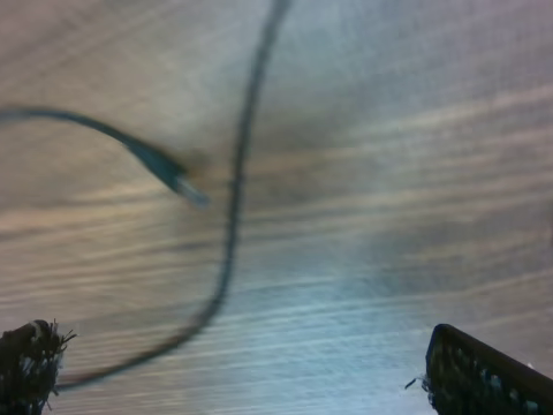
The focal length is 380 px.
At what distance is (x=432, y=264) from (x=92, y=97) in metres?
0.194

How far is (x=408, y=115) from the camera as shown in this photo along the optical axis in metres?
0.181

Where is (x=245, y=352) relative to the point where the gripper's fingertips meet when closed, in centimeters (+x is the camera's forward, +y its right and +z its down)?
(11.9, -1.0, 4.9)

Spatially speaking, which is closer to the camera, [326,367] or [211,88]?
[211,88]

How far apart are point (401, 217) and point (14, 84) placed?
0.697 ft

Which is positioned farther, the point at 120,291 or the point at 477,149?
the point at 120,291

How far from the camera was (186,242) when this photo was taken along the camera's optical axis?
0.201m

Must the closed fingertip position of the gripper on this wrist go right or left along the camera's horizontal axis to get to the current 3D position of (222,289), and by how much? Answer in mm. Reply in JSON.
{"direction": "left", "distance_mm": 22}

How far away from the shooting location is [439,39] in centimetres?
17.3

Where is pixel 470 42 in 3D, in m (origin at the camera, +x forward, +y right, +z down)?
(0.172, 0.086, -0.074)

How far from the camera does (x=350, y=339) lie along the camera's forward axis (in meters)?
0.209

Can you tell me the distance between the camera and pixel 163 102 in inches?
7.26

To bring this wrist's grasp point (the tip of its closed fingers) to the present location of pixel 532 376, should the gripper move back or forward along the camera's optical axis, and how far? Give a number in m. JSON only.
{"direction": "back", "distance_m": 0.024}

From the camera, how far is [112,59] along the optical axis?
0.593ft

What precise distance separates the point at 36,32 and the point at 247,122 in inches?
4.62

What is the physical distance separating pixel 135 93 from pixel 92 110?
0.082 ft

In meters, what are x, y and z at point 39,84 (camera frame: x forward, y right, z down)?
(0.185, -0.124, -0.064)

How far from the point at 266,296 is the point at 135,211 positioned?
8.5cm

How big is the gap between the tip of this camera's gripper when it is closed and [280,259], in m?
0.106

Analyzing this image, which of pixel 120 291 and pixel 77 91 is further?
pixel 120 291

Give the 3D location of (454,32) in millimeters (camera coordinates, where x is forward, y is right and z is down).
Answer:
(172, 79, -78)

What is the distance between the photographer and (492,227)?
0.626 feet

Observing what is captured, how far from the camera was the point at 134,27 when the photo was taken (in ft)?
0.580

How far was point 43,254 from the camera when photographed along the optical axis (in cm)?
20.7

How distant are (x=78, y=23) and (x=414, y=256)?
8.09 inches
